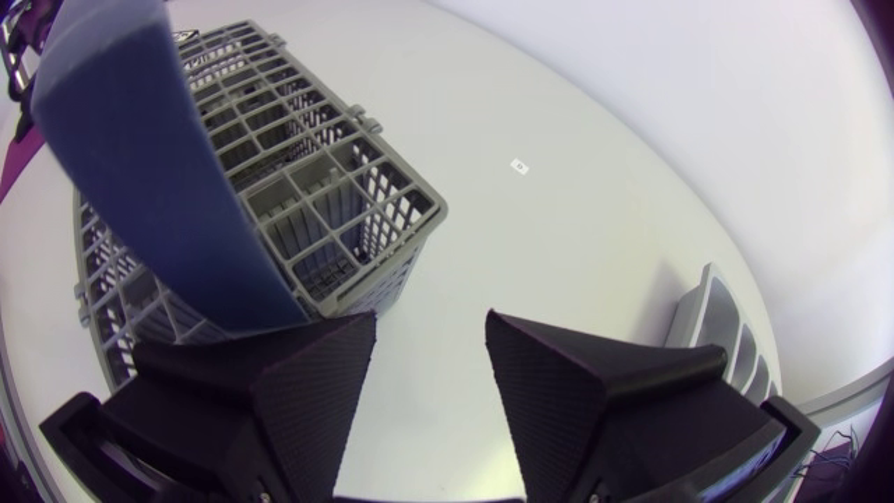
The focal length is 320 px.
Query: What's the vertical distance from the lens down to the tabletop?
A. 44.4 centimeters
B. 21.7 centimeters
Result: B
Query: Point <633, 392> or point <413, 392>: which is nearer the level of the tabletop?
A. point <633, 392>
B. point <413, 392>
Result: B
